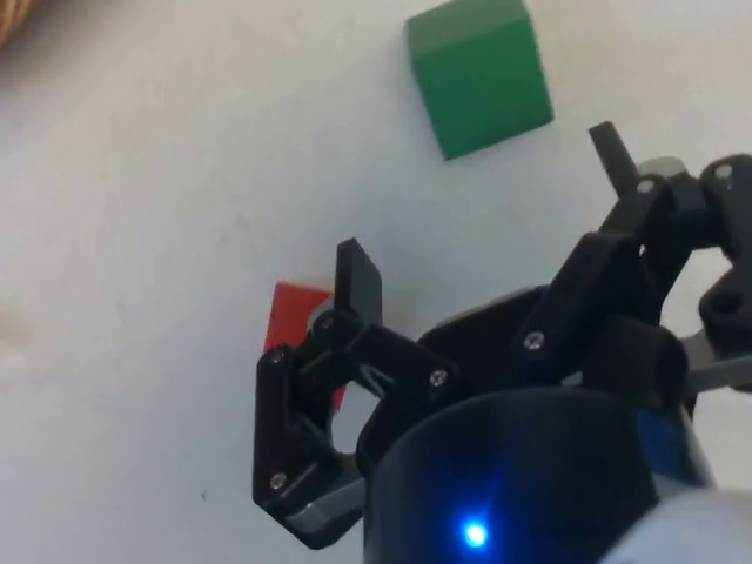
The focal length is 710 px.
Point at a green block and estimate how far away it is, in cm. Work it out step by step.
Position in the image: (479, 75)
Edges: (419, 91), (538, 50)
Apparent span = √((538 − 419)² + (91 − 50)²) = 126 px
True span ≈ 4.9 cm
Distance = focal length × true span / apparent span = 710 × 4.9 / 126 = 27.6 cm
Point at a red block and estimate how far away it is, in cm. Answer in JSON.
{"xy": [289, 323], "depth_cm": 42.6}
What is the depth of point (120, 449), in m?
0.50
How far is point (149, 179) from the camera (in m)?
0.37
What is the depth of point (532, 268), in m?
0.41
